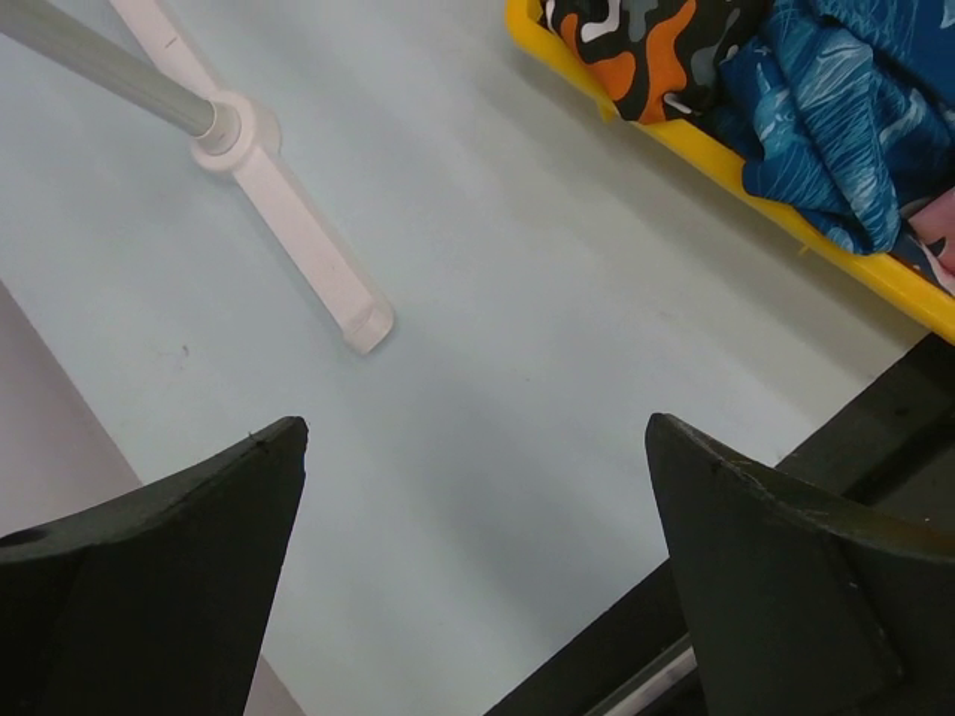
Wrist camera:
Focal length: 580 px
### how much left or right till im lined up with the yellow bin @ (x=881, y=272)
Use a full sentence.
Measured left/right from the fingertips, the yellow bin @ (x=881, y=272) sits 16.2 centimeters to the right.

### would 20 centimeters of forward travel leave the gripper short of the yellow bin @ (x=881, y=272)
Reply YES or NO.
NO

